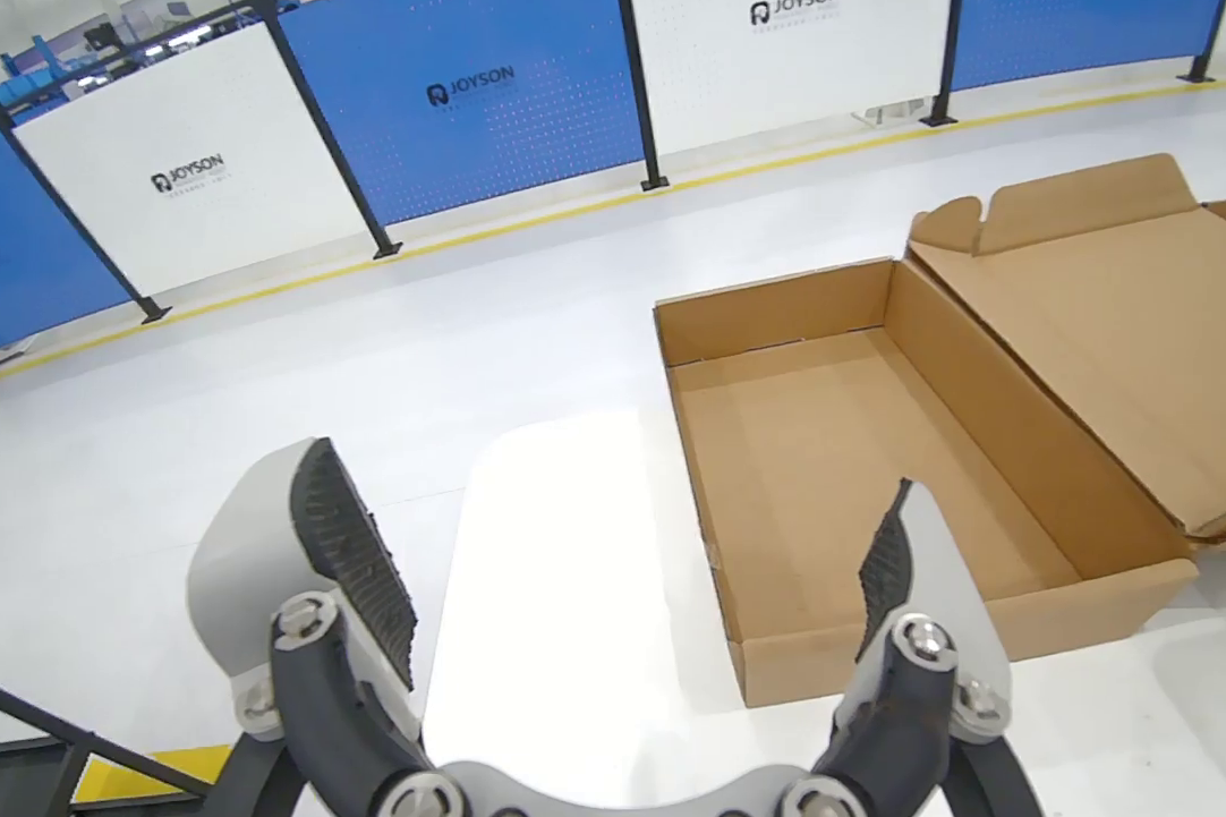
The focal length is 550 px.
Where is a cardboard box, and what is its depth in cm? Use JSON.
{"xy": [814, 391], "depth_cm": 44.6}
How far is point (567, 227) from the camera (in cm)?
249.8
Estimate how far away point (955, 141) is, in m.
2.375
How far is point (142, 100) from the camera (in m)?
2.151
